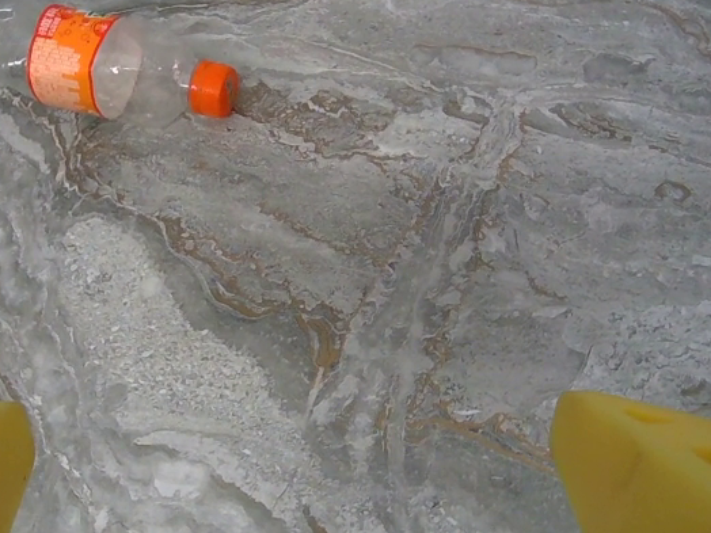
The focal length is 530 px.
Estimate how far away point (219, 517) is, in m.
0.217
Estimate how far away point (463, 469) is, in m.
0.209
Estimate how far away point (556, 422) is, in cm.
9.2
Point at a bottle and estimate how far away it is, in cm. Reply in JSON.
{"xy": [103, 65], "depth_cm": 28.6}
